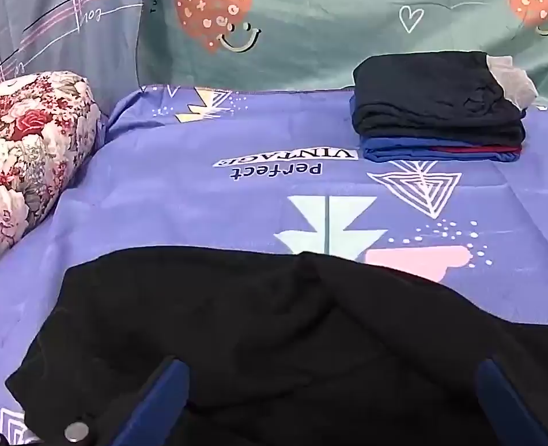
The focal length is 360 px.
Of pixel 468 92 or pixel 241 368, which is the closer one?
pixel 241 368

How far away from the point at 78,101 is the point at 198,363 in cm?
52.0

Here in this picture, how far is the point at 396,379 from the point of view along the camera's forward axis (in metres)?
0.152

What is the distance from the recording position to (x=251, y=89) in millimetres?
618

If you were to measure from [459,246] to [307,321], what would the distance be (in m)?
0.167

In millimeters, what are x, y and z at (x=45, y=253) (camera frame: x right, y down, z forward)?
(-258, 26, 336)

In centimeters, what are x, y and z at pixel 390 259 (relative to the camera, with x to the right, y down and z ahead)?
(9.2, 2.9, 26.9)

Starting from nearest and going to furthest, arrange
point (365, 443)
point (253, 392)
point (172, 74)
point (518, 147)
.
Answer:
point (365, 443) → point (253, 392) → point (518, 147) → point (172, 74)

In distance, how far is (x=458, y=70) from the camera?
1.234 feet

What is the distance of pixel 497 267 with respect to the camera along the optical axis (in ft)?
0.784

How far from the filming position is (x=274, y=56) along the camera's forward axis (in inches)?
22.59

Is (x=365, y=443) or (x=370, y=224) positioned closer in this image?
(x=365, y=443)

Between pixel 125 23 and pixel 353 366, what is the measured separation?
614 mm

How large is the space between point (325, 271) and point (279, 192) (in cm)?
18.6

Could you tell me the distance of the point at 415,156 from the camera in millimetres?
381

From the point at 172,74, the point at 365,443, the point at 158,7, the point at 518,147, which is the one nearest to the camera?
the point at 365,443

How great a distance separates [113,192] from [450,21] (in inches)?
22.86

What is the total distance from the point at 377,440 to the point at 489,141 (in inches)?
14.20

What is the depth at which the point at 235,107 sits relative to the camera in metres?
0.570

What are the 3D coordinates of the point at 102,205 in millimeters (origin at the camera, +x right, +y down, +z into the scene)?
(-220, -27, 416)

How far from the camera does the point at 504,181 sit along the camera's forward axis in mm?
329

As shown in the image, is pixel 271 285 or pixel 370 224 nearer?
pixel 271 285

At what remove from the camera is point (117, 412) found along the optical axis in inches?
3.13
